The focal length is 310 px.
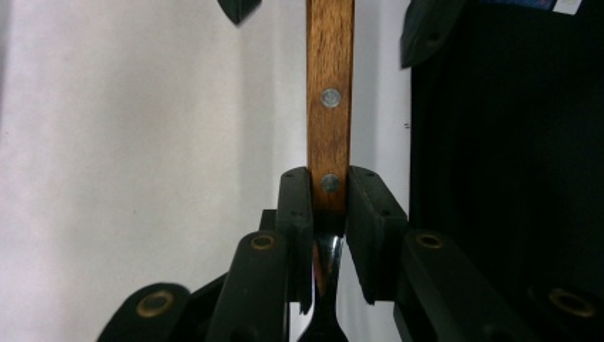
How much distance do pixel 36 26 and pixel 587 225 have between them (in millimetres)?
310

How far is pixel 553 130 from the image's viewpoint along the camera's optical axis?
0.17 metres

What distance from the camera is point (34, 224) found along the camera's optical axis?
0.16 metres

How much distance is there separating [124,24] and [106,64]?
24 millimetres

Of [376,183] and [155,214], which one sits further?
[155,214]

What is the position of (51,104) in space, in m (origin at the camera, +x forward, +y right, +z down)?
(0.165, -0.135, -0.036)

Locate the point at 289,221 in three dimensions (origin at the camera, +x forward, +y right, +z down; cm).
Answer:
(7.0, -0.3, 1.1)

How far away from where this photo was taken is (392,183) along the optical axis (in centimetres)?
16.1

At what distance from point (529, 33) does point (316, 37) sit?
18.2cm

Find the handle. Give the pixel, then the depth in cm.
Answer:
(329, 70), 8.3 cm

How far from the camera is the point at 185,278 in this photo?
0.16 metres

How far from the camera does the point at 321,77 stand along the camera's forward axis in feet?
0.27

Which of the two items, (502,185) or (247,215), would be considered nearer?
(247,215)

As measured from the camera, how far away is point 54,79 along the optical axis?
6.55 inches

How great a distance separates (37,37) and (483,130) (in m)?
0.27

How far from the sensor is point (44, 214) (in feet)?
0.53

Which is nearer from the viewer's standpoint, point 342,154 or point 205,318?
point 205,318

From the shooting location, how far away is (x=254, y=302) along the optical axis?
50mm
